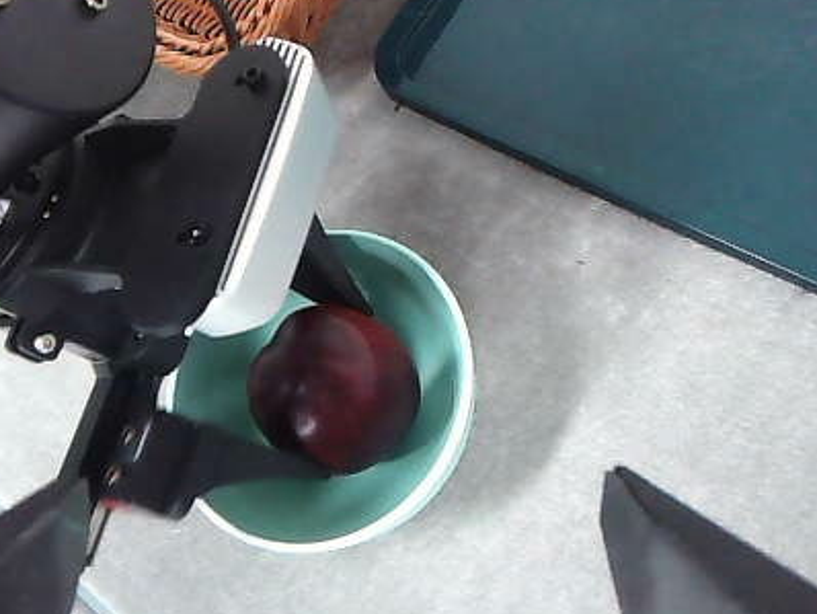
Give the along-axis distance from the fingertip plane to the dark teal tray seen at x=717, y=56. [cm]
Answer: The dark teal tray seen at x=717, y=56: 28.2 cm.
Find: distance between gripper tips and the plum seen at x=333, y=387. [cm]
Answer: It's 18.2 cm.
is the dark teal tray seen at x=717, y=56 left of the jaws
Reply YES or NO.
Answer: NO
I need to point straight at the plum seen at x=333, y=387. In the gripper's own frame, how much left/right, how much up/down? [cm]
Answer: Shift 0.4 cm left and 7.2 cm down.
